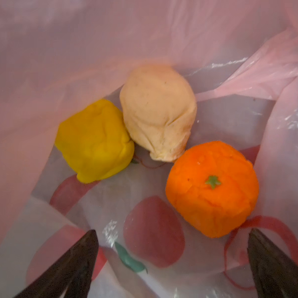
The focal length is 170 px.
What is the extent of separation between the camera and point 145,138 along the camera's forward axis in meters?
0.138

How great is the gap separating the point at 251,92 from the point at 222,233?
0.136 meters

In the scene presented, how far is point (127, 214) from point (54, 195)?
8.4 cm

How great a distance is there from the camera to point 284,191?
13.5 centimetres

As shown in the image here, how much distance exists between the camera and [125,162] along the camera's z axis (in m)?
0.154

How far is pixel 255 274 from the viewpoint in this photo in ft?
0.267

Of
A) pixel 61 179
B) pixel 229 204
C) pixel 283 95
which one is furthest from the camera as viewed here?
pixel 61 179

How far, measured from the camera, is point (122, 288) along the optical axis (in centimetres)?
14.8

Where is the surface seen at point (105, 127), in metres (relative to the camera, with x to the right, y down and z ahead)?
(-0.034, -0.017, 0.144)

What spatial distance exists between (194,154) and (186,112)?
0.032m

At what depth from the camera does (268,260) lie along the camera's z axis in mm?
70

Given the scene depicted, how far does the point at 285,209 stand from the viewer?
13.1cm

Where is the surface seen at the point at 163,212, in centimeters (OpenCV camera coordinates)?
(1.5, 5.5, 15.8)

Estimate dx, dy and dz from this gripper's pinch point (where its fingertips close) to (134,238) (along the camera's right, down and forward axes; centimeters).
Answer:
(-2.4, 2.9, 6.3)

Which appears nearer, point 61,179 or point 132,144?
point 132,144

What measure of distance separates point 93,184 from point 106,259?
2.64 inches

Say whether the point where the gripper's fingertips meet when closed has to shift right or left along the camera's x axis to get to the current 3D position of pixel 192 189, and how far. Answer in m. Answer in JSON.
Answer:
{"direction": "right", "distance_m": 0.021}

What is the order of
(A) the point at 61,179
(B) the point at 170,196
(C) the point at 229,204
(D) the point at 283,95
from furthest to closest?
(A) the point at 61,179 > (D) the point at 283,95 > (B) the point at 170,196 > (C) the point at 229,204

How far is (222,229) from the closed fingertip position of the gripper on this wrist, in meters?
0.047

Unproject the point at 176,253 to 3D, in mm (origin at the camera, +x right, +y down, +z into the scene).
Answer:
(25, 84, 145)

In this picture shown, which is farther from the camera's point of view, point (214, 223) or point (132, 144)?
point (132, 144)

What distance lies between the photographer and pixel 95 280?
156mm

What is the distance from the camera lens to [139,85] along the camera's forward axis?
141mm

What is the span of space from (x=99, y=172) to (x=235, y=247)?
0.128m

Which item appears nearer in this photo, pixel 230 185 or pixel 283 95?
pixel 230 185

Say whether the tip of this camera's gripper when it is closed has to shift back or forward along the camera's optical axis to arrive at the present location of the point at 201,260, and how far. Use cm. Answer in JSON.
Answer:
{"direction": "forward", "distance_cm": 4.3}

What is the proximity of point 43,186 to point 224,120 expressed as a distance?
8.13 inches
